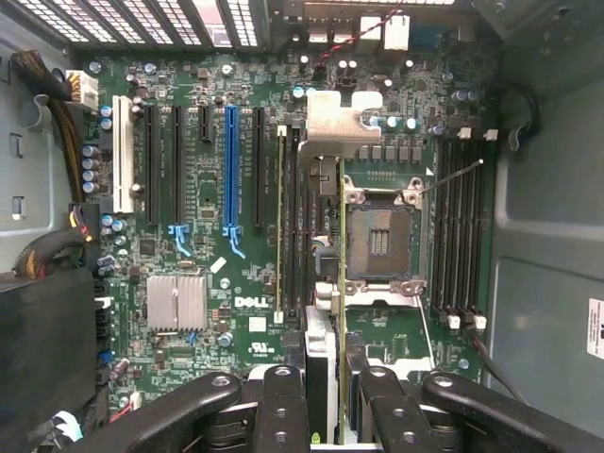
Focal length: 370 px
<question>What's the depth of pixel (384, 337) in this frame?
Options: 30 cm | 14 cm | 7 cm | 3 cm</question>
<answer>30 cm</answer>
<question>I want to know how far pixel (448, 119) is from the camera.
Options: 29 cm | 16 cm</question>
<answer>29 cm</answer>
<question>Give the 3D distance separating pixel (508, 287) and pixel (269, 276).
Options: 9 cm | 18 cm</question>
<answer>18 cm</answer>
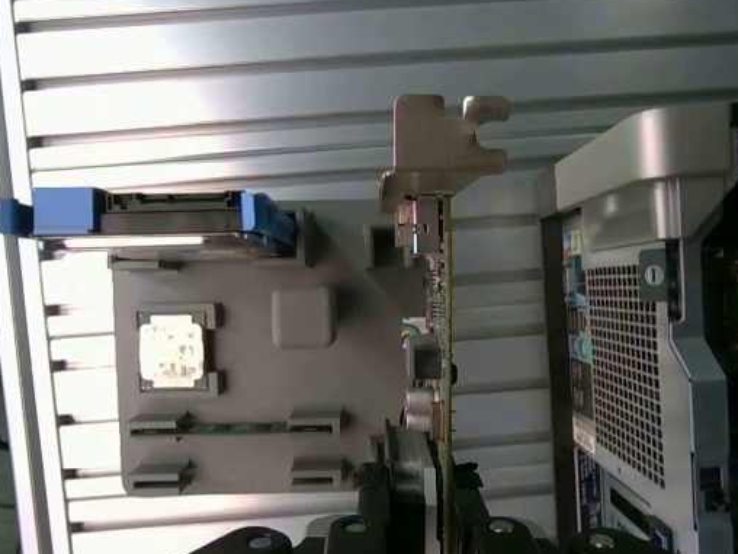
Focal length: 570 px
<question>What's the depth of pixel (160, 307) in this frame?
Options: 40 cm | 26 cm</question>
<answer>40 cm</answer>
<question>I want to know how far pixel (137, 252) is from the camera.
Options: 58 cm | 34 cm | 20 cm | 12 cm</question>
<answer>34 cm</answer>
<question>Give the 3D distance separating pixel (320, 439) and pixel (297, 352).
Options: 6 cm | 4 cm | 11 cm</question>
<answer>6 cm</answer>
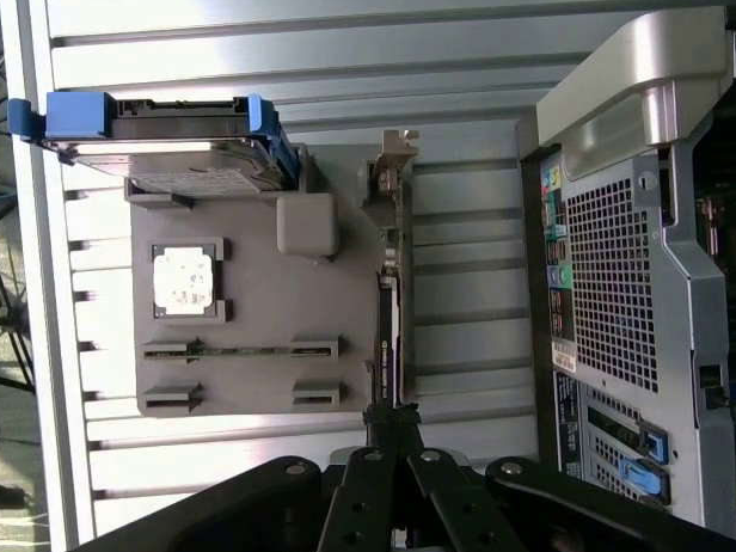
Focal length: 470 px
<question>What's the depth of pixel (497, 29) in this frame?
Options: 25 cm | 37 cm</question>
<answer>37 cm</answer>
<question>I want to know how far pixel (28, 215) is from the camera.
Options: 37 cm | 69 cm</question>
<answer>37 cm</answer>
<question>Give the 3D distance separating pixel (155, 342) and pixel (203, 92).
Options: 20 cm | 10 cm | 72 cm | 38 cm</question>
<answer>20 cm</answer>
